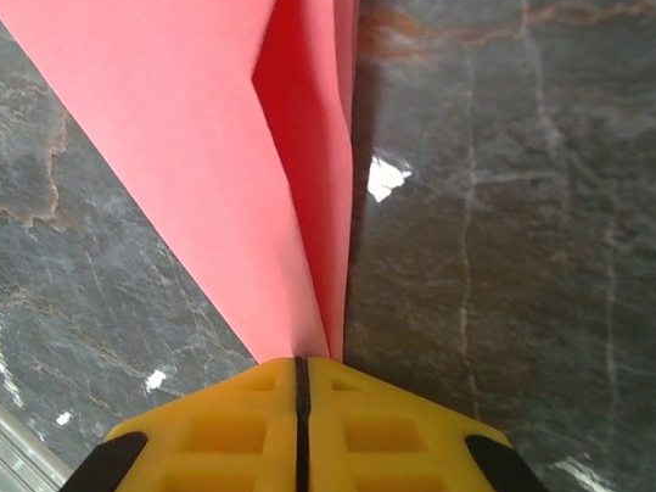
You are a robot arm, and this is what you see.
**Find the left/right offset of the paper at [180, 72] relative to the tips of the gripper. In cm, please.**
Left by 2.1 cm.

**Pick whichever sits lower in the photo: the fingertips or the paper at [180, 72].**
The fingertips.

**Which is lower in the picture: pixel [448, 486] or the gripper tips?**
Pixel [448, 486].

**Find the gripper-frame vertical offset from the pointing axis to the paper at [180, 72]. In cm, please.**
Up by 5.8 cm.

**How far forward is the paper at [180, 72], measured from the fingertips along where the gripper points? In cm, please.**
Around 1.0 cm.

